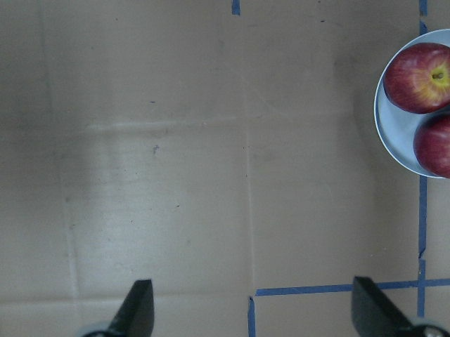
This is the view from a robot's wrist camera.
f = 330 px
1. How far do I need to slide sideways to line up with the plate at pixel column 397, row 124? I need it in cm.
right: 20.5 cm
2. Which way should I jog the tool to line it up with the apple at pixel column 416, row 81, left or right?
right
3. How far ahead of the fingertips is the apple at pixel column 416, row 81, measured along the gripper's pointing direction? I need it in cm.
20.6 cm
